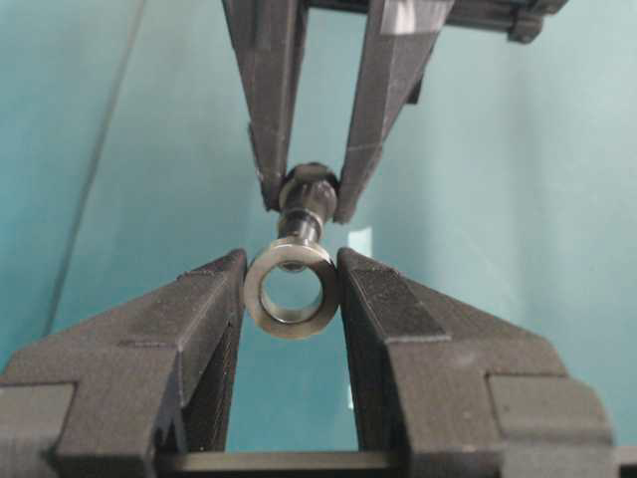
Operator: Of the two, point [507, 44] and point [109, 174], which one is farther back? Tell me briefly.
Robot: Point [507, 44] sits farther back.
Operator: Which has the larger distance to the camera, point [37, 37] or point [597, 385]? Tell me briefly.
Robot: Point [37, 37].
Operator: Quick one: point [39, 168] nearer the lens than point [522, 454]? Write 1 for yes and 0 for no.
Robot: 0
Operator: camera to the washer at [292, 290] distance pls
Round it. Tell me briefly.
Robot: Somewhere near 30 centimetres.
